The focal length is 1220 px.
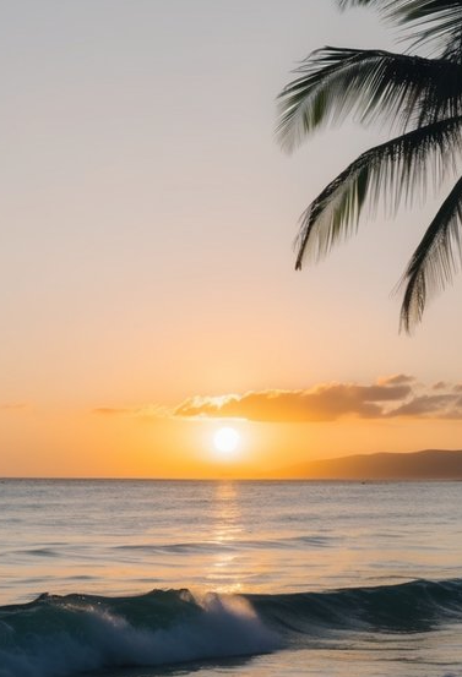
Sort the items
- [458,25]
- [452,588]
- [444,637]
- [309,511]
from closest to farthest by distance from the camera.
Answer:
[458,25] → [444,637] → [452,588] → [309,511]

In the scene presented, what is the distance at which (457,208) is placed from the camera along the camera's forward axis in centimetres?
1240

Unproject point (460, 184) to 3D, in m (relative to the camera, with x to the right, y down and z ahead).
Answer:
(2.33, -1.57, 12.33)

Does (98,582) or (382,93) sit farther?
(98,582)

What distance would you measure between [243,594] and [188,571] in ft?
28.8

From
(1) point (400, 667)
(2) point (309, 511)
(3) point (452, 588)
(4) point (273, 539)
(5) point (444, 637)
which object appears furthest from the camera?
(2) point (309, 511)

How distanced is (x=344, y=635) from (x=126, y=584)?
8.11 m

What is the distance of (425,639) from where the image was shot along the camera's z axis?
59.6 ft

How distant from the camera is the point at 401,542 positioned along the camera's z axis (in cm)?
4095

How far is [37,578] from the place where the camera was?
26.4m

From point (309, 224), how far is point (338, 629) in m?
8.83

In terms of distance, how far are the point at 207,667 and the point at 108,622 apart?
1.92 m

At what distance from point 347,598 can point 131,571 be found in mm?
8814

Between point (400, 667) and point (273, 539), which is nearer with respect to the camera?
point (400, 667)

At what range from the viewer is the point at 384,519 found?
196 feet

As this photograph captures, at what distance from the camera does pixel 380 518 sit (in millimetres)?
61095

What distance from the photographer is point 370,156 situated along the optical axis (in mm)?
12850

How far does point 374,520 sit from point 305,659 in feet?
140

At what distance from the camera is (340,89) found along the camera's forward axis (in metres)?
13.1

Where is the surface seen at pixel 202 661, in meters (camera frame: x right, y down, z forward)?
(-0.38, 4.37, 16.62)

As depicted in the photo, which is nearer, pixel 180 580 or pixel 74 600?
pixel 74 600

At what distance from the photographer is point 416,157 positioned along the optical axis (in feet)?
41.8

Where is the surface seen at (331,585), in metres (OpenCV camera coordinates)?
(2.08, 5.12, 25.35)
